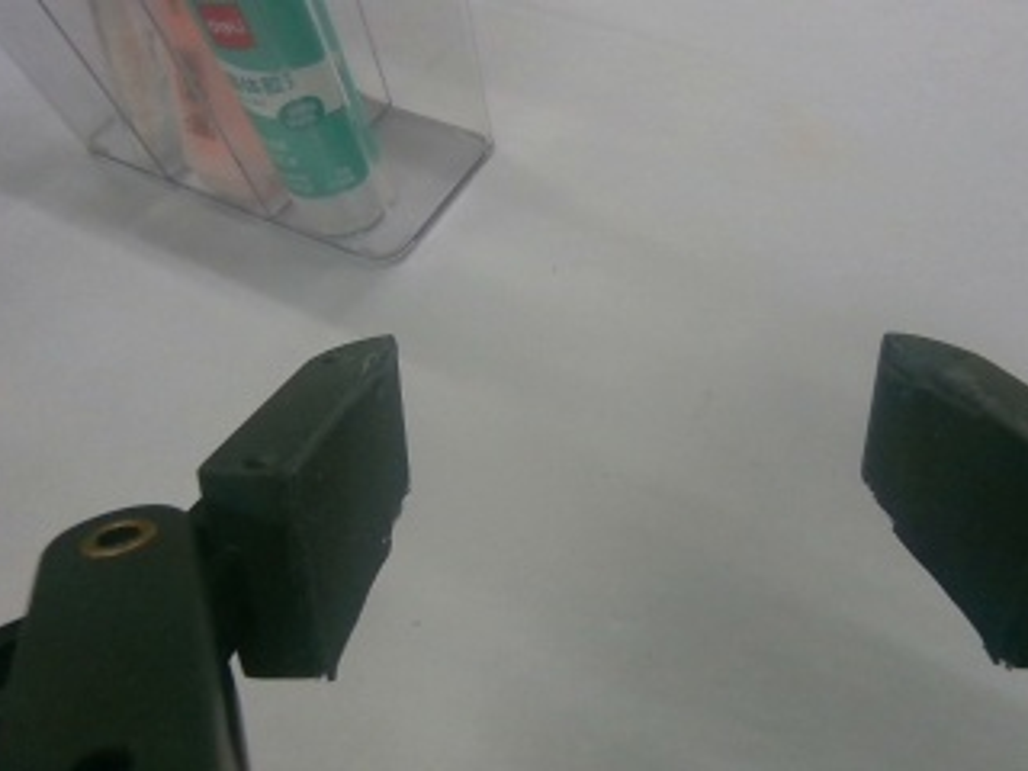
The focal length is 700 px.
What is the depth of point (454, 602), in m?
0.145
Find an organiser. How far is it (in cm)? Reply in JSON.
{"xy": [297, 104], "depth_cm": 15.8}
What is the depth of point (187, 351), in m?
0.182
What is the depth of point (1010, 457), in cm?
7.1
